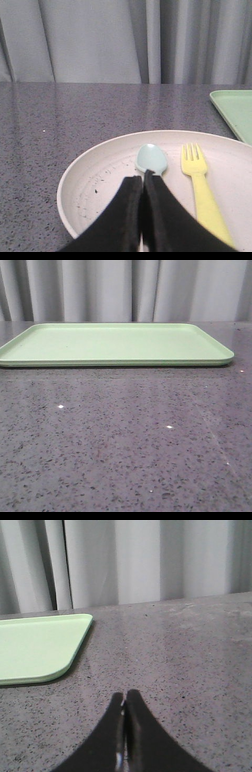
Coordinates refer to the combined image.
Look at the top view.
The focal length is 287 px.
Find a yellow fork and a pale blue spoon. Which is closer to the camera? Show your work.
Yellow fork: pixel (203, 197), depth ≈ 24.5 cm
Pale blue spoon: pixel (151, 158), depth ≈ 30.5 cm
Compare the depths: 24.5 < 30.5
Closer to the camera: yellow fork
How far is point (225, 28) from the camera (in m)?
0.611
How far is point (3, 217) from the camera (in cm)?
23.7
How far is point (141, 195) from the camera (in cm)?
11.0
